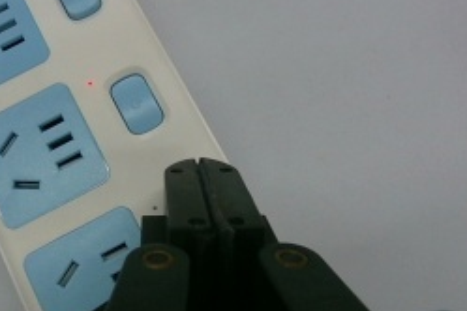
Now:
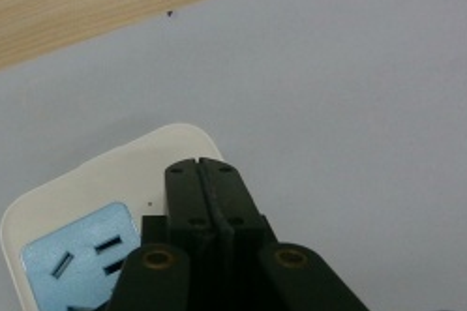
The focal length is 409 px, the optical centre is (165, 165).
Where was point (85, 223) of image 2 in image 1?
out of view
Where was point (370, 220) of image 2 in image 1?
[245, 15]
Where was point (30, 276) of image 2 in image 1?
out of view
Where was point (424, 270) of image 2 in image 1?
[290, 54]
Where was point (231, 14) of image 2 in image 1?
out of view
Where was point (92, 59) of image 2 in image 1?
out of view
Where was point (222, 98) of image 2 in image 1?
out of view
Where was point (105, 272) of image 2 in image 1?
out of view
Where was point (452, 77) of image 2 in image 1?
out of view
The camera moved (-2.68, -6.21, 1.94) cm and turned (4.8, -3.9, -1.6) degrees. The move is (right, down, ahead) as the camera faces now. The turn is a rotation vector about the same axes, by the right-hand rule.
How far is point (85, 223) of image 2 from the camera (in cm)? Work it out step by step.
Match in image 1: out of view, so can't triangulate
Depth ≈ 11.9 cm
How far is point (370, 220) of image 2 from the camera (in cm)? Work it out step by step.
Match in image 1: (245, 15)
Lens distortion: small
Without the rotation = (245, 15) rotated by (-4.8, 3.9, 1.6) degrees = (275, 53)
Shift in y = 53 − 220 = -167 px
Pixels from centre = 53 − 165 = -112 px
Depth = (focal length × move down − pixels from centre × move ahead) ÷ shift = (409 × (-6.21) − (-112) × 1.94) ÷ (-167) = (-2539.89 − (-217.28)) ÷ (-167) = -2322.61 ÷ (-167) = 13.9 cm
